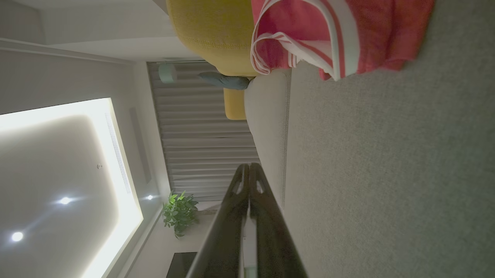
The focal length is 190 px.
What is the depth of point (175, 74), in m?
3.191
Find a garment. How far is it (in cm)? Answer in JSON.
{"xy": [353, 37], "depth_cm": 12.4}
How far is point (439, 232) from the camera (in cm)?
11.1
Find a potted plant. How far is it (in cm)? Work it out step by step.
Location: (179, 209)
Edges: (164, 224), (193, 200)
Size in pixels = sqrt((193 - 164)**2 + (224 - 200)**2) = 38 px
Physical size ~ 67.9 cm
Distance = focal length * physical size / size in pixels = 190 * 67.9 / 38 = 339.5 cm
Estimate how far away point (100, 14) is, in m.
1.544
